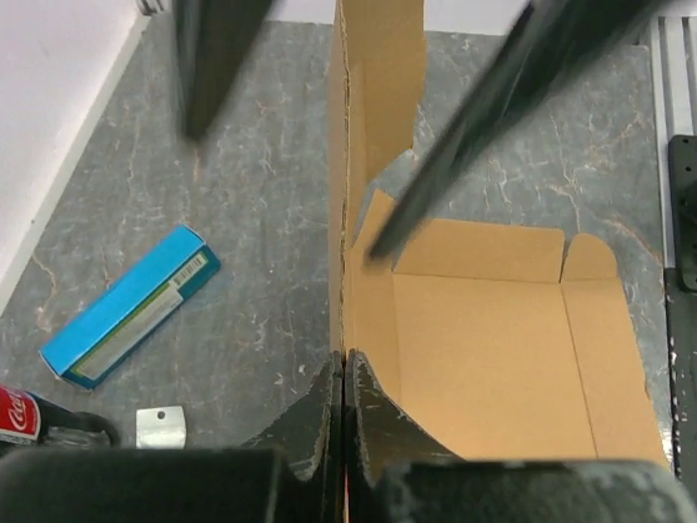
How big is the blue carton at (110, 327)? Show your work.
Actual size ~ 18.5 cm
Edges: (59, 376), (202, 240)
Size in the image = sqrt((202 - 59)**2 + (376 - 240)**2) = 197 px
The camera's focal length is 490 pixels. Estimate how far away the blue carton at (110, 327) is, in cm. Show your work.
Distance = focal length * actual size / size in the image = 490 * 18.5 / 197 = 46.0 cm
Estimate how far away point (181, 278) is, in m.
0.51
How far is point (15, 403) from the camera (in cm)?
34.3
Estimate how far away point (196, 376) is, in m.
0.50
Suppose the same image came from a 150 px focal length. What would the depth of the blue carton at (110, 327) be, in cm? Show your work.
Distance = focal length * actual size / size in the image = 150 * 18.5 / 197 = 14.1 cm
